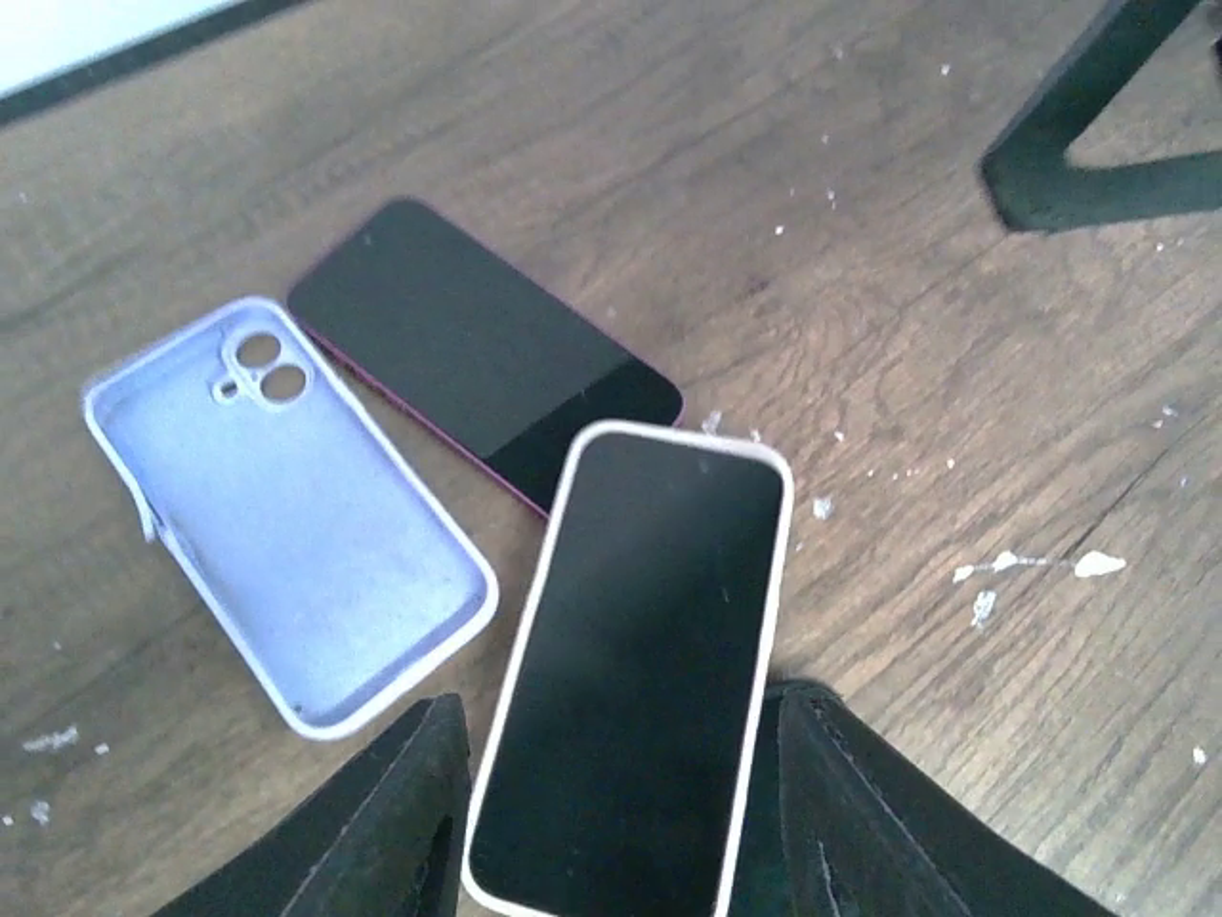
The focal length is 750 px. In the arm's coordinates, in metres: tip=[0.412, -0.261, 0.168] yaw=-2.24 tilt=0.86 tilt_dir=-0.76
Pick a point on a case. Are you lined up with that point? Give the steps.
Case: pixel (333, 568)
Going straight down, the gripper lands at: (580, 772)
Offset right in the picture ≈ -0.082 m
Offset up in the picture ≈ 0.064 m
Picture right, in the arm's axes = (cos(yaw), sin(yaw)) = (cos(-2.24), sin(-2.24)) = (-0.620, -0.784)
Picture up, in the arm's axes = (-sin(yaw), cos(yaw)) = (0.784, -0.620)
Move = offset right · picture right + offset up · picture up = -0.082 · (-0.620, -0.784) + 0.064 · (0.784, -0.620) = (0.101, 0.025) m
Goal = tip + move = (0.412, -0.261) + (0.101, 0.025) = (0.513, -0.236) m
Length of the move = √(0.101² + 0.025²) = 0.104 m
Lined up (within 0.02 m)? 0.104 ≥ 0.02, so no
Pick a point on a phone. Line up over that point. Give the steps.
Phone: pixel (608, 797)
Going straight down, the gripper lands at: (580, 772)
Offset right in the picture ≈ 0.008 m
Offset up in the picture ≈ -0.007 m
Picture right, in the arm's axes = (cos(yaw), sin(yaw)) = (cos(-2.24), sin(-2.24)) = (-0.620, -0.784)
Picture up, in the arm's axes = (-sin(yaw), cos(yaw)) = (0.784, -0.620)
Move = offset right · picture right + offset up · picture up = 0.008 · (-0.620, -0.784) + (-0.007) · (0.784, -0.620) = (-0.010, -0.002) m
Goal = tip + move = (0.412, -0.261) + (-0.010, -0.002) = (0.402, -0.263) m
Length of the move = √((-0.010)² + (-0.002)²) = 0.010 m
Lined up to begin with (within 0.02 m)? 0.010 < 0.02, so yes
